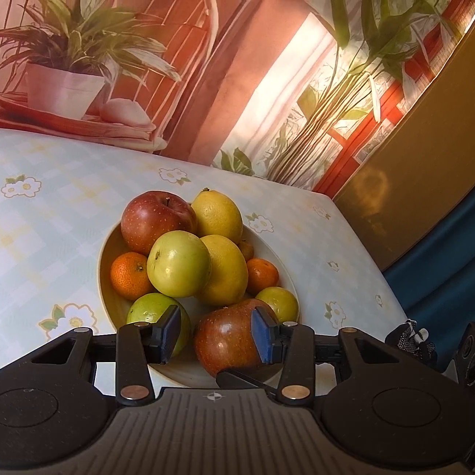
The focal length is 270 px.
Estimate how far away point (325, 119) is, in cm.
49.1
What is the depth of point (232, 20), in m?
0.300
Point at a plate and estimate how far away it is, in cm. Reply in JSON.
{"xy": [184, 371], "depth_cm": 18.4}
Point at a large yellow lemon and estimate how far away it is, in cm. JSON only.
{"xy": [225, 287], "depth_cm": 20.3}
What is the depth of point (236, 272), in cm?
20.7
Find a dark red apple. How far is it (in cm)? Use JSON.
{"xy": [154, 213], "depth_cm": 20.3}
